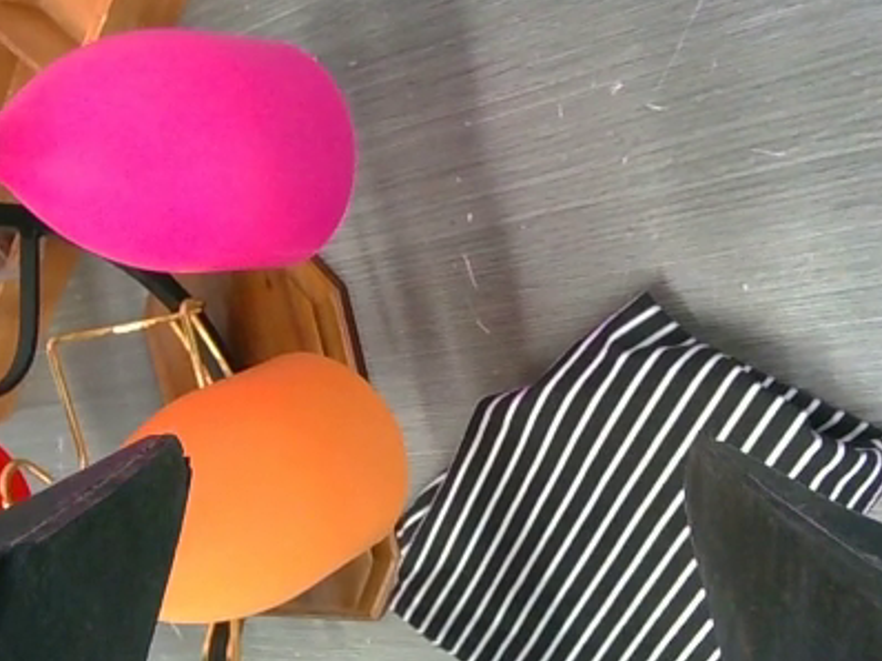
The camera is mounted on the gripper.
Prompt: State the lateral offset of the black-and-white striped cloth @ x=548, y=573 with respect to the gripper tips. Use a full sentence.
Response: To line the gripper up with the black-and-white striped cloth @ x=548, y=573, it needs to move 4.9 centimeters right.

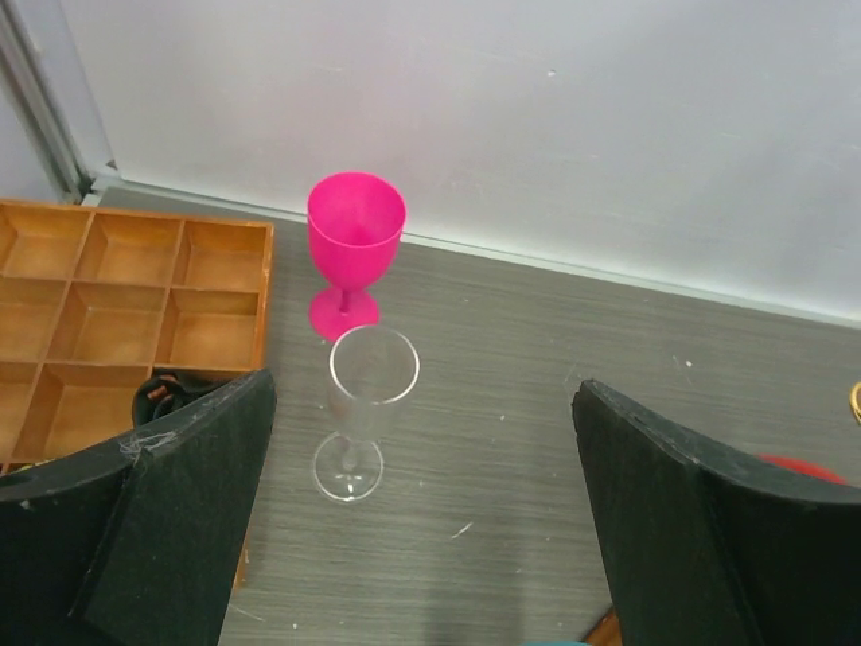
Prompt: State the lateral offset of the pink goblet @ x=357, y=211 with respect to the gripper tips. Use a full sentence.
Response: To line the gripper up with the pink goblet @ x=357, y=211, it needs to move 6.7 centimeters left.

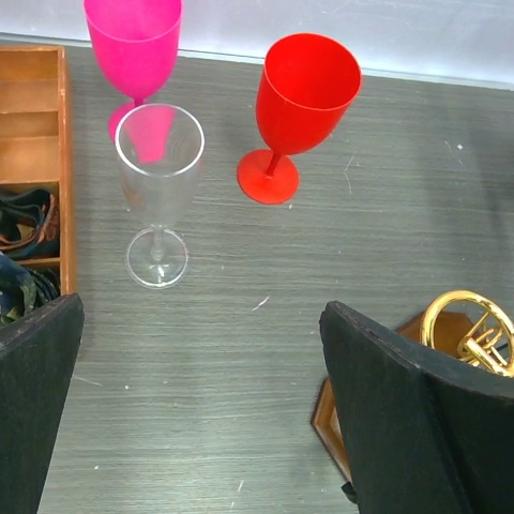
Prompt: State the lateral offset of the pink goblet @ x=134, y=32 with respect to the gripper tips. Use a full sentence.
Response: To line the gripper up with the pink goblet @ x=134, y=32, it needs to move 7.1 centimeters left.

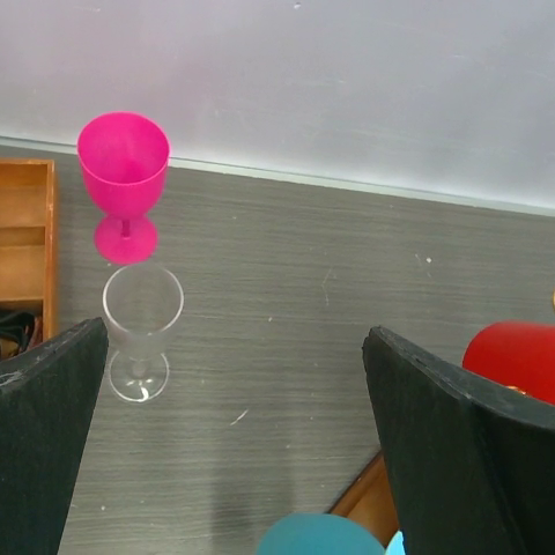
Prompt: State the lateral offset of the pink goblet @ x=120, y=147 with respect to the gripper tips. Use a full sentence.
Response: To line the gripper up with the pink goblet @ x=120, y=147, it needs to move 12.0 centimeters left.

